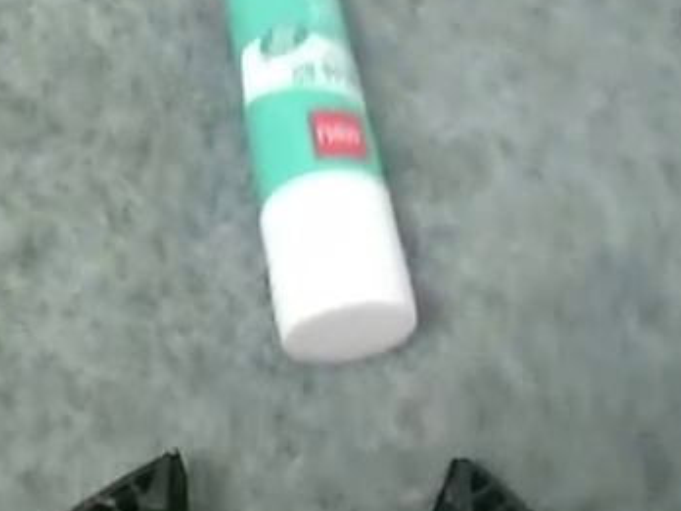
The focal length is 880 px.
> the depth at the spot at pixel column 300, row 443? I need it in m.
0.151 metres
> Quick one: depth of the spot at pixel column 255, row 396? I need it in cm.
15.5 centimetres
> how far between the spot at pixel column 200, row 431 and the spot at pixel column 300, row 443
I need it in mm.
18 millimetres
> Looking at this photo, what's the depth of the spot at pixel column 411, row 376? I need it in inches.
6.3 inches
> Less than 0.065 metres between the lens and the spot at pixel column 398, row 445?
no
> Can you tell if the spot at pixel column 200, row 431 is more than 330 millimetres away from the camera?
no
